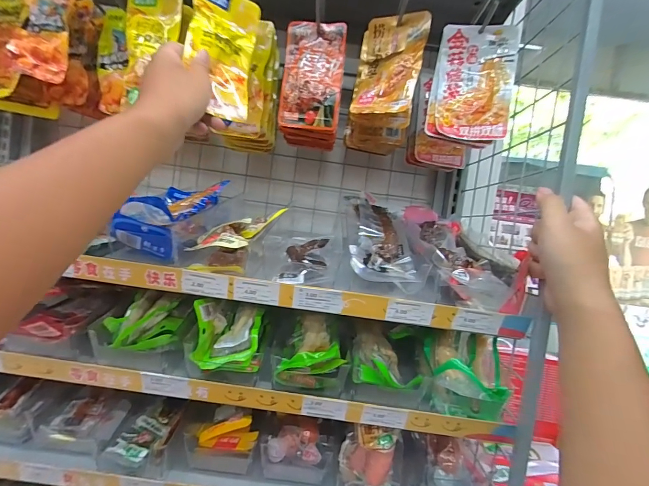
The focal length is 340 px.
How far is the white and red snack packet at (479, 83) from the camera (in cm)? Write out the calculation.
Endpoints: (475, 25), (475, 142)
Actual size ≈ 16.2 cm
Apparent size = 142 - 25 = 117 px
Depth = focal length · actual size / apparent size = 340 · 16.2 / 117 = 47.1 cm
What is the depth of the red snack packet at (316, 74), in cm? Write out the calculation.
Endpoints: (321, 23), (311, 126)
Actual size ≈ 15.7 cm
Apparent size = √((321 - 311)² + (126 - 23)²) = 103 px
Depth = focal length · actual size / apparent size = 340 · 15.7 / 103 = 51.8 cm
